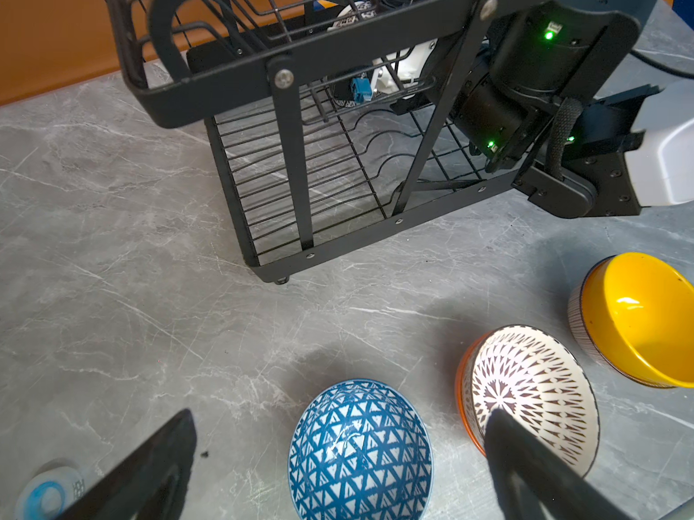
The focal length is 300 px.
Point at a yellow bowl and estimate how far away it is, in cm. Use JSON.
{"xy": [642, 314], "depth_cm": 29.8}
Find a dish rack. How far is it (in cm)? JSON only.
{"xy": [336, 173], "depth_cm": 38.1}
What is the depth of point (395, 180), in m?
0.377
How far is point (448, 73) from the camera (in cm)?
15.9
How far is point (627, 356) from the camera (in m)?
0.243
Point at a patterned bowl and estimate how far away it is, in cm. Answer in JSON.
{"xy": [360, 459], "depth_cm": 27.9}
